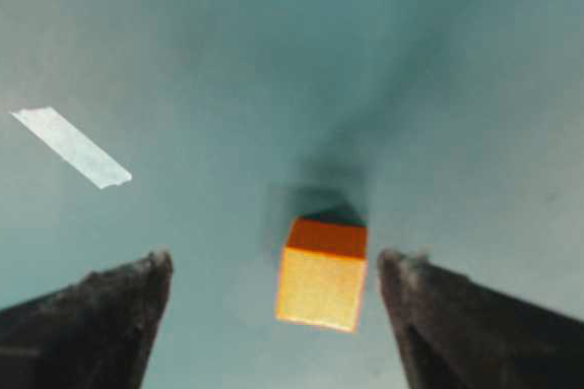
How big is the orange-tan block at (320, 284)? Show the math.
Real size: about 3.0 cm
Endpoints: (315, 324), (329, 223)
Size in pixels = sqrt((329 - 315)^2 + (324 - 223)^2) = 102 px
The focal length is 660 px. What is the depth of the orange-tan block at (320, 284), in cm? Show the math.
Depth = focal length * real size / size in pixels = 660 * 3.0 / 102 = 19.4 cm
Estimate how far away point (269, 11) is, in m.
0.173
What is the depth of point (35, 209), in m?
0.206
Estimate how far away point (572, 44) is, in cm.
17.0
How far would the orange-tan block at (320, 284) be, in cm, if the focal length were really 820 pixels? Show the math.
Depth = focal length * real size / size in pixels = 820 * 3.0 / 102 = 24.1 cm
